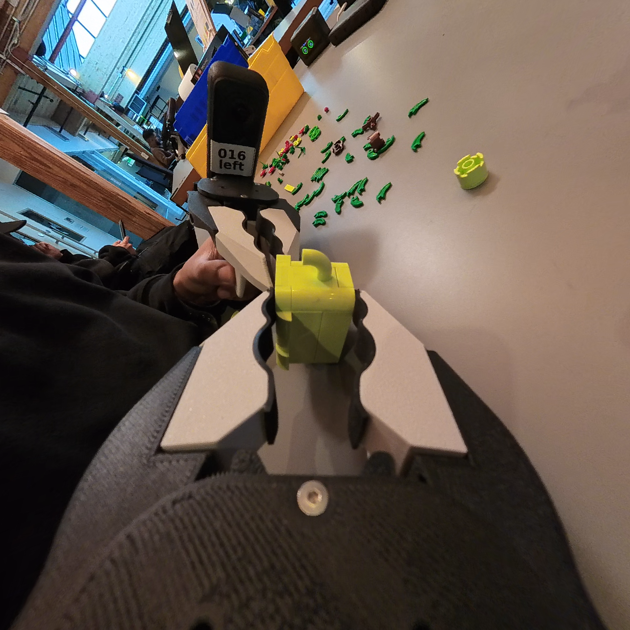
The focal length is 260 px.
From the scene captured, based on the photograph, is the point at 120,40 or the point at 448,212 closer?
the point at 448,212

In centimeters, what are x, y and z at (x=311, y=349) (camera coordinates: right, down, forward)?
(-0.2, 2.0, 15.6)

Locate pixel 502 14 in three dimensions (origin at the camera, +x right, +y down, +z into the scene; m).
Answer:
(0.159, -0.254, 0.223)

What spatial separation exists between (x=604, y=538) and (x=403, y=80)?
1.272 ft

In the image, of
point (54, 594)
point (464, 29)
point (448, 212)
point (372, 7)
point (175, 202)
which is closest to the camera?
point (54, 594)

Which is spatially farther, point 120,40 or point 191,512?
point 120,40

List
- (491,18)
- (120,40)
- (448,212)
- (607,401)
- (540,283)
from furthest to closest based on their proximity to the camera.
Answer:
1. (120,40)
2. (491,18)
3. (448,212)
4. (540,283)
5. (607,401)

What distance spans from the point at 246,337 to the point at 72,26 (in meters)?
7.63

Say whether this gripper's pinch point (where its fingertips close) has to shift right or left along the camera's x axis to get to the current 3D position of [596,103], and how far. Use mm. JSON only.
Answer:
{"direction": "right", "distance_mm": 147}

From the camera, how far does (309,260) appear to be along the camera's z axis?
127mm

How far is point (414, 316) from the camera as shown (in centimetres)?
15.6

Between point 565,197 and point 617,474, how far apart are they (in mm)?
120

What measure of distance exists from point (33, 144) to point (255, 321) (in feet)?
7.32

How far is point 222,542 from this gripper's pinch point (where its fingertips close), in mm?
121

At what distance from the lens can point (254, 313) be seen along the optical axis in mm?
109

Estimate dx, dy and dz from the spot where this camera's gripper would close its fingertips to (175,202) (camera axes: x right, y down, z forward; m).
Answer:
(-0.442, -0.343, 0.686)

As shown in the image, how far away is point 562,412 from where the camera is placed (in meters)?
0.10

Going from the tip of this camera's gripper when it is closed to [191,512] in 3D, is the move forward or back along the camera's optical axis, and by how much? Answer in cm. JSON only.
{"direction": "back", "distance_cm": 10.5}

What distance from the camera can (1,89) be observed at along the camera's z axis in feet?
13.13

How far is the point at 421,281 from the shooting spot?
16.4 cm

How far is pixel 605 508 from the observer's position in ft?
0.27

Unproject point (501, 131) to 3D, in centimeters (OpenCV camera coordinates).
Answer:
(12.1, -11.9, 17.2)

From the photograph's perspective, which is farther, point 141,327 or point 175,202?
point 175,202

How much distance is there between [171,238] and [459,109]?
1225 mm

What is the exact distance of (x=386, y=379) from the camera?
3.15 inches

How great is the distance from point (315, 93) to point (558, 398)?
24.11 inches

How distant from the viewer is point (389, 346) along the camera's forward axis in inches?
3.67
